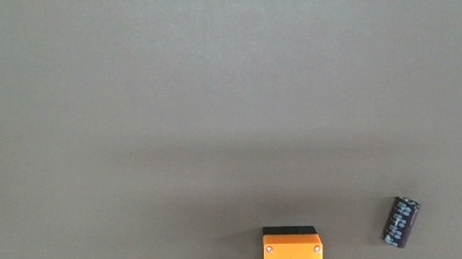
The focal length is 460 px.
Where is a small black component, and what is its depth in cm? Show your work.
Location: (401, 222)
Edges: (391, 245), (408, 199)
Apparent size = √((408 − 391)² + (245 − 199)²) = 49 px
Actual size ≈ 6.4 cm
Depth = focal length × actual size / apparent size = 460 × 6.4 / 49 = 60.1 cm
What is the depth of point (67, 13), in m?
0.572
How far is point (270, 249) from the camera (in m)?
0.553
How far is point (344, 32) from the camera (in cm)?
57.6
